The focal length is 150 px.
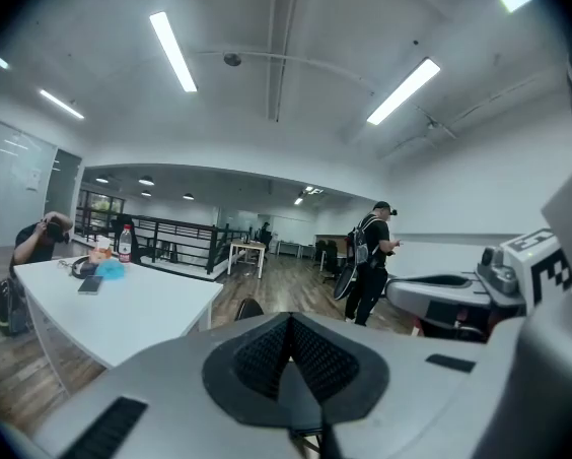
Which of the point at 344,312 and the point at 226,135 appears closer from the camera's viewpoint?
the point at 344,312

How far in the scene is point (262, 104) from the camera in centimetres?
260.7

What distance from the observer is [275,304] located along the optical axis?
2.24 meters

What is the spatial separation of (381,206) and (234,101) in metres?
3.45

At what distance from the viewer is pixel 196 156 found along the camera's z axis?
279.5cm

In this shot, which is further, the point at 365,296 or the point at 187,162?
the point at 187,162

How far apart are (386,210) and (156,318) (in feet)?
7.43

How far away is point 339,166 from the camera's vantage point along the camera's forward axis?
3129 mm

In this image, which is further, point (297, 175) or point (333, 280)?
point (333, 280)

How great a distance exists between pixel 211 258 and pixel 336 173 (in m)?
3.12

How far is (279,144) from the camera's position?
2.99m

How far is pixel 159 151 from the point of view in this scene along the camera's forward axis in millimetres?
2683

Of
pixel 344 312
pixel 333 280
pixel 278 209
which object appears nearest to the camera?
pixel 344 312

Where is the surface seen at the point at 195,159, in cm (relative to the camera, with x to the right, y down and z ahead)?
(-188.4, -145.8, 279.3)

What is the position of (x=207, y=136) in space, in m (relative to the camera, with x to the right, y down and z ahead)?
(-1.675, -1.992, 2.810)

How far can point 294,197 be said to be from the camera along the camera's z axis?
18.460 feet

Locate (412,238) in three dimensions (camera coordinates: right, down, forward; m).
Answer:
(2.613, 0.156, 2.623)

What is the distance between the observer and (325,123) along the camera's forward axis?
2.88 metres

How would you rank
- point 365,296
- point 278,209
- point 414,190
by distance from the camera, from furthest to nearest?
point 278,209, point 414,190, point 365,296

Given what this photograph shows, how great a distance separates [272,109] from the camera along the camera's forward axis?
2.62 metres

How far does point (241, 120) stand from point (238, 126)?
0.16 meters

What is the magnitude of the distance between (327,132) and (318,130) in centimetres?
19.1

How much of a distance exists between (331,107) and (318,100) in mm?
273
